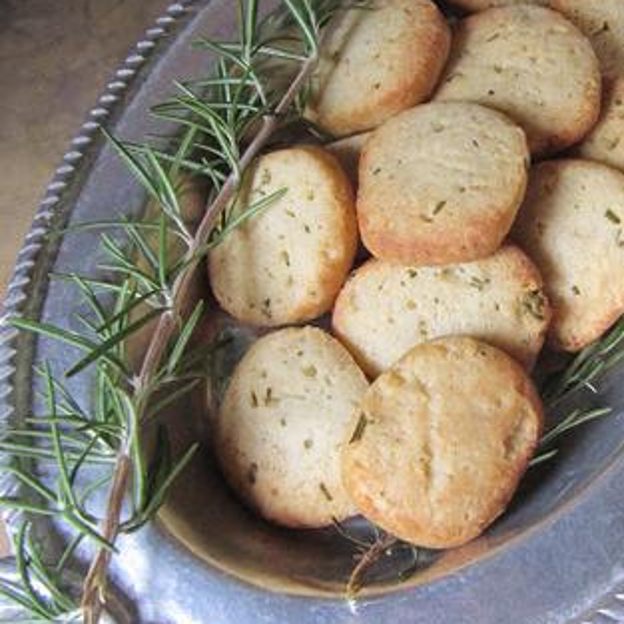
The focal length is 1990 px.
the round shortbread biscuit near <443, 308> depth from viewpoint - 49 cm
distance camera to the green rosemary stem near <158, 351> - 47 cm
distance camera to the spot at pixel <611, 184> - 50 cm
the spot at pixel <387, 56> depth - 52 cm
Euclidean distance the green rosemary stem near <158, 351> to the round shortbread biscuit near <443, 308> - 7 cm
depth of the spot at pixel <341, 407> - 48 cm
